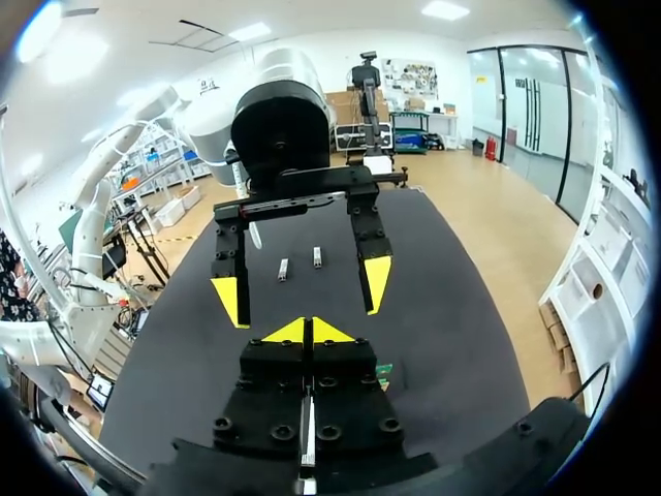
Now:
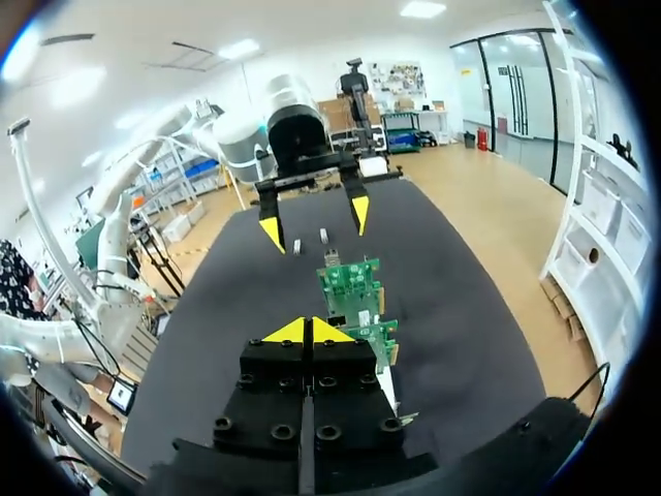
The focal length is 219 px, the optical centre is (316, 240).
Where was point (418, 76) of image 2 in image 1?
[432, 78]
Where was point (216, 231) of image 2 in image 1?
[209, 219]
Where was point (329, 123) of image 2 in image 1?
[336, 116]
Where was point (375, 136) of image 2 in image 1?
[382, 134]
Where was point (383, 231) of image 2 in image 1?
hidden
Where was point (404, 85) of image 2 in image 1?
[416, 84]
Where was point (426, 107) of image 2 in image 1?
[436, 110]
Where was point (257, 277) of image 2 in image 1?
hidden
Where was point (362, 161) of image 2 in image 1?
[366, 159]
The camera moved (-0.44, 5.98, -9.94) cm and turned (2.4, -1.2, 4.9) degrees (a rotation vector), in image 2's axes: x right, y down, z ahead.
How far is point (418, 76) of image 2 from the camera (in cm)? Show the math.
Match in image 1: (432, 78)
Lens distortion: too large to triangulate
Estimated depth ≈ 293.4 cm
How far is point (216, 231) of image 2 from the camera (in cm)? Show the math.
Match in image 1: (209, 219)
Lens distortion: too large to triangulate
Estimated depth ≈ 255.5 cm
